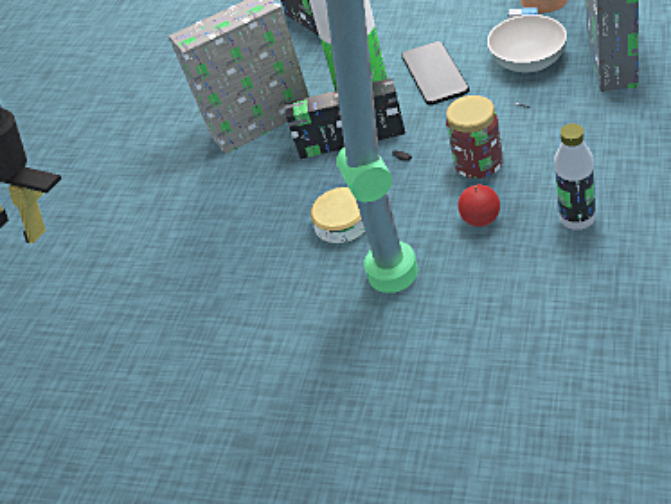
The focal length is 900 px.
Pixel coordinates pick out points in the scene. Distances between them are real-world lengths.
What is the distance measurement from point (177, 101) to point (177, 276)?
41.7 cm

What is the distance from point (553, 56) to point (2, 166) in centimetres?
86.2

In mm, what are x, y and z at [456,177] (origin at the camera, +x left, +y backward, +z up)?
(-180, -1338, 112)

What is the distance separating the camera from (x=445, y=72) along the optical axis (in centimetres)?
149.7

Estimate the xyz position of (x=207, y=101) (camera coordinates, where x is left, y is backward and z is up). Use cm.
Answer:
(19.5, -141.6, 23.4)

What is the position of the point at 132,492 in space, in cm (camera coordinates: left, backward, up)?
(22.9, -111.9, -27.2)

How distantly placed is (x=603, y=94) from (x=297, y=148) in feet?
1.619

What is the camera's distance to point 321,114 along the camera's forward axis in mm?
1382

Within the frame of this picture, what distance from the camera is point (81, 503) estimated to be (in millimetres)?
1126

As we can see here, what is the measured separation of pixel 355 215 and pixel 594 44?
485 millimetres

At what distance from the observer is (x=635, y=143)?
1298mm

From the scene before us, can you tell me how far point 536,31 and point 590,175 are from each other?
17.57 inches

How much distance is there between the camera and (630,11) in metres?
1.273

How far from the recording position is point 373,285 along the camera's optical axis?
1223 millimetres

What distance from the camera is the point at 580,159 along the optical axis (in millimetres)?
1127

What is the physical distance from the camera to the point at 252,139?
4.924 feet

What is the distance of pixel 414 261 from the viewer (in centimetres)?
121.0
